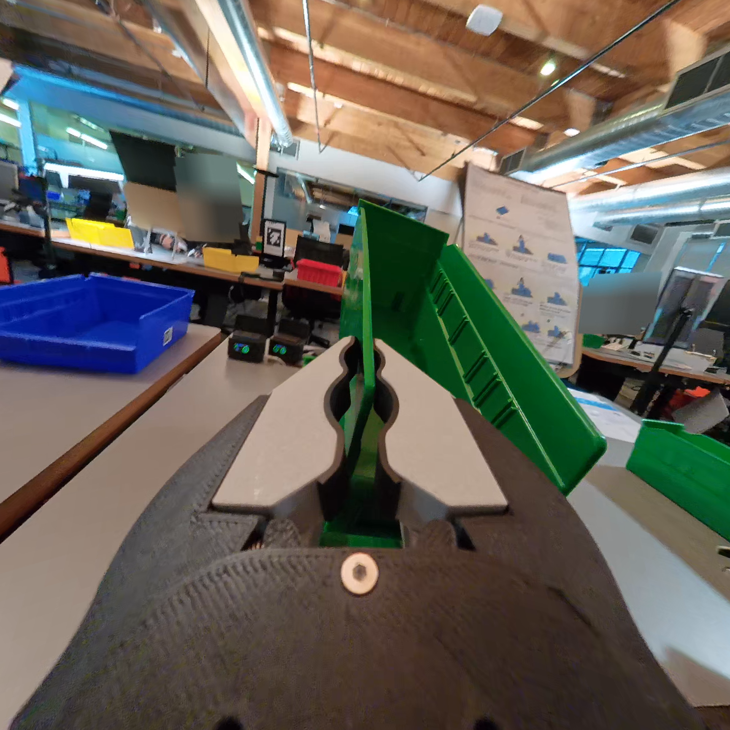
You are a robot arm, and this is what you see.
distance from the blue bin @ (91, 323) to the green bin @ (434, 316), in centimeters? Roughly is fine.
Roughly 77 cm.
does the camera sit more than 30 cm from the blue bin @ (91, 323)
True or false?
true
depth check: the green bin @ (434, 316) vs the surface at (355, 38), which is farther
The surface at (355, 38) sits farther back.
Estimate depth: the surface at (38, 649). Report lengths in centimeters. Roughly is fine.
Looks like 20 cm.
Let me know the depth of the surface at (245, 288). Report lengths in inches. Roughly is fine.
Close to 73 in.
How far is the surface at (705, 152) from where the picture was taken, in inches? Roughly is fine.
Looks like 170 in.
